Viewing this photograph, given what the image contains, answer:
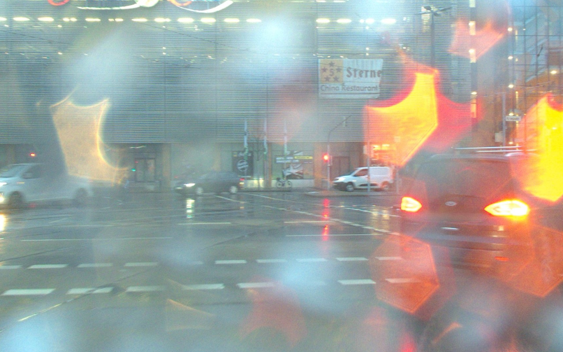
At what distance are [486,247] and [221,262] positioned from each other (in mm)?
4104

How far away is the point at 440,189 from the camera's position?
6.67m

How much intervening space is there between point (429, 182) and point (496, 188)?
2.63 feet

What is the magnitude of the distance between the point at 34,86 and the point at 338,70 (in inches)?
1250

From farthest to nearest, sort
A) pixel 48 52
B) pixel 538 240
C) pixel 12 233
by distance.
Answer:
1. pixel 48 52
2. pixel 12 233
3. pixel 538 240

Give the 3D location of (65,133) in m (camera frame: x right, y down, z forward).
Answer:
(-22.53, -4.19, 55.53)

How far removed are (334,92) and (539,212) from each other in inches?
1997

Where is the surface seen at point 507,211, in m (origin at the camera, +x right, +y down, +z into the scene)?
(2.69, 0.40, 6.32)

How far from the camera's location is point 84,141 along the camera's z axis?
2181 inches

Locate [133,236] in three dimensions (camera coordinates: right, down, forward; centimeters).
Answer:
(-334, 130, 1206)

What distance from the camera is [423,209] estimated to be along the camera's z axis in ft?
22.7

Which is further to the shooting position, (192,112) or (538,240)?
(192,112)

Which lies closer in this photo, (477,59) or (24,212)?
(24,212)

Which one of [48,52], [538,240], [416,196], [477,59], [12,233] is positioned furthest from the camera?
[477,59]

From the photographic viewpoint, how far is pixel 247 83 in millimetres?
56398

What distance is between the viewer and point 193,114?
183 feet

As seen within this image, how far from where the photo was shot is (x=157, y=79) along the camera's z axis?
55.8 m

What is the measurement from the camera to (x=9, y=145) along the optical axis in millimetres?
55521

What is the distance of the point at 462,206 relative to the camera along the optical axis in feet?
21.7

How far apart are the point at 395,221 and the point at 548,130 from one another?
103 feet

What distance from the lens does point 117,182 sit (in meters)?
56.2

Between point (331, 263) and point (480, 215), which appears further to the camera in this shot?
point (331, 263)

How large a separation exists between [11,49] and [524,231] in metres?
58.6
